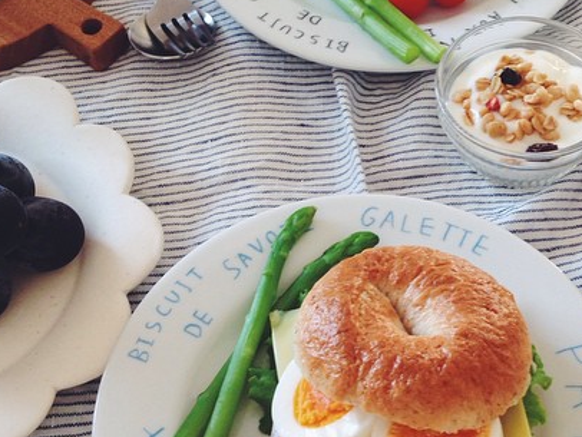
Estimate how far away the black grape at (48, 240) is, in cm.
56.2
